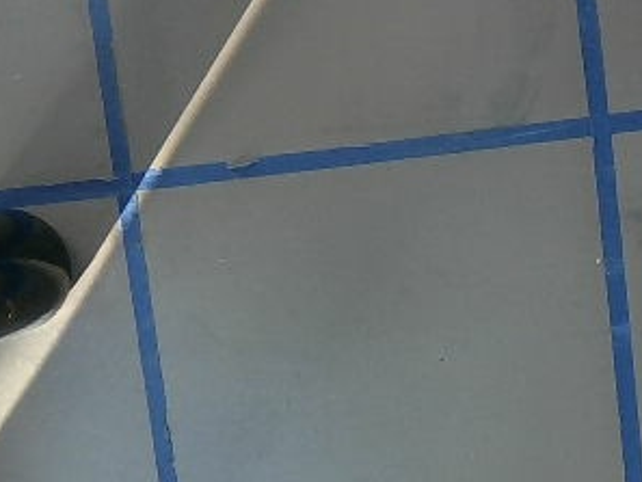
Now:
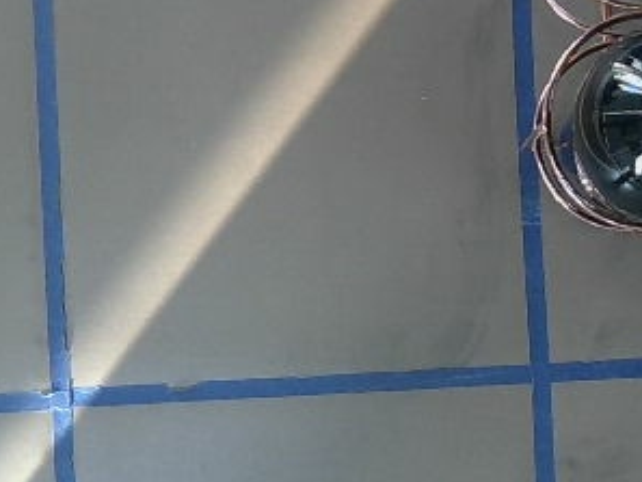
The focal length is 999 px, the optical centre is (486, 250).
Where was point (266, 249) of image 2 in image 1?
[313, 17]
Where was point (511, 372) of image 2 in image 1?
[570, 126]
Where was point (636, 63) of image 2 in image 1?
out of view
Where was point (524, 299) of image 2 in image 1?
[579, 49]
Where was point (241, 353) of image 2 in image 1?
[296, 125]
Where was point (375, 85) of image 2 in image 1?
out of view
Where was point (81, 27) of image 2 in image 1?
out of view
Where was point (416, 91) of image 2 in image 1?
out of view
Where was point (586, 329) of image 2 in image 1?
out of view
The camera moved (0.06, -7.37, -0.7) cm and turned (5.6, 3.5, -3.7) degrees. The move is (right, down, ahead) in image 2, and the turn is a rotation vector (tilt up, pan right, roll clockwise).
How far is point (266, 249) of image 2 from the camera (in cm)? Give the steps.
Match in image 1: (313, 17)
Lens distortion: small
Without the rotation = (313, 17) rotated by (-5.6, -3.5, 3.7) degrees = (265, 103)
Disparity in y = 103 - 249 = -146 px
Pixels from centre = 103 - 250 = -147 px
Depth = (focal length * move down - pixels from centre * move ahead) / disparity = (999 * (-7.37) - (-147) * (-0.7)) / (-146) = (-7362.63 - 102.9) / (-146) = -7465.53 / (-146) = 51.1 cm
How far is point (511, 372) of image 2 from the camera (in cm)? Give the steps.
Match in image 1: (570, 126)
Lens distortion: small
Without the rotation = (570, 126) rotated by (-5.6, -3.5, 3.7) degrees = (513, 228)
Disparity in y = 228 - 372 = -144 px
Pixels from centre = 228 - 250 = -22 px
Depth = (focal length * move down - pixels from centre * move ahead) / disparity = (999 * (-7.37) - (-22) * (-0.7)) / (-144) = (-7362.63 - 15.4) / (-144) = -7378.03 / (-144) = 51.2 cm
